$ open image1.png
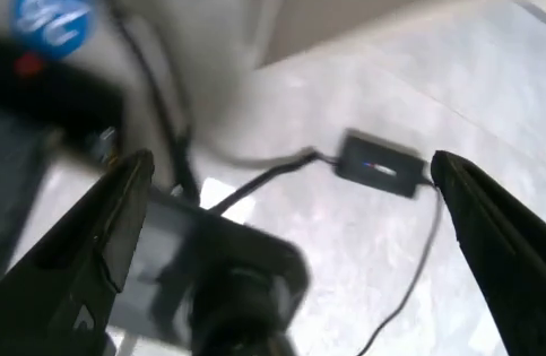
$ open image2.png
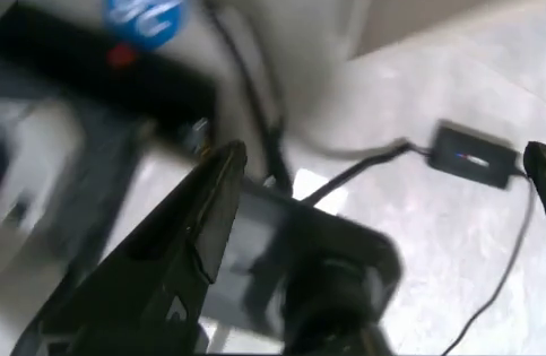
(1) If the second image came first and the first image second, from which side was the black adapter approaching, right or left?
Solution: Right
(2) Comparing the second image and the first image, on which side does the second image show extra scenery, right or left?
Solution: Left
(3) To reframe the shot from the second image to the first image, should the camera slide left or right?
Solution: Right
